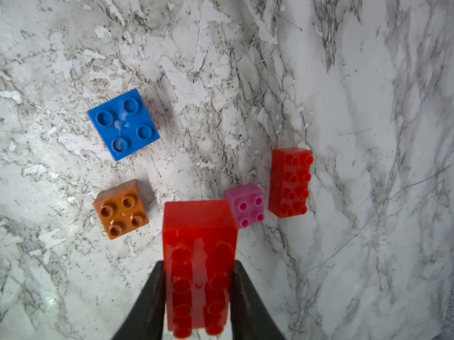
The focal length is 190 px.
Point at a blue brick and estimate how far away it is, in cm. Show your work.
Pixel: (121, 119)
Endpoints: (101, 136), (148, 113)
Apparent size = √((148 − 101)² + (136 − 113)²) = 52 px
True size ≈ 3.0 cm
Depth = focal length × true size / apparent size = 190 × 3.0 / 52 = 11.0 cm
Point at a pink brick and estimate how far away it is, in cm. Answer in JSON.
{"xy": [244, 196], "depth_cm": 17.3}
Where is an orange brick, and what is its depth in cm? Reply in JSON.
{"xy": [119, 208], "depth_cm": 14.3}
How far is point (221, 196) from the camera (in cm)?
19.1
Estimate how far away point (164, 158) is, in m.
0.166
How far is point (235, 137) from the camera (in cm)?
18.2
